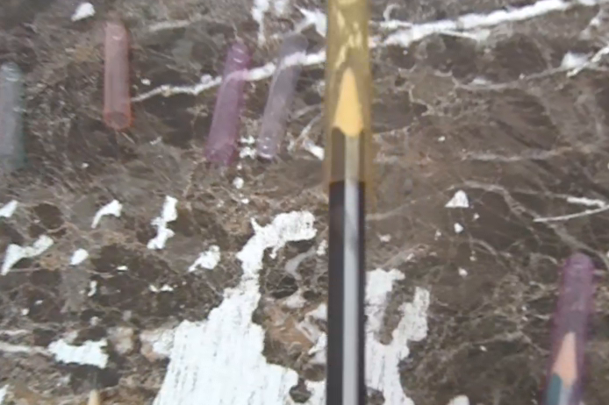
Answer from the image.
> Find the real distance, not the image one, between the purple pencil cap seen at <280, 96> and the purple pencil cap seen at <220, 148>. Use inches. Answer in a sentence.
Taking depth into account, the purple pencil cap seen at <280, 96> and the purple pencil cap seen at <220, 148> are 1.1 in apart.
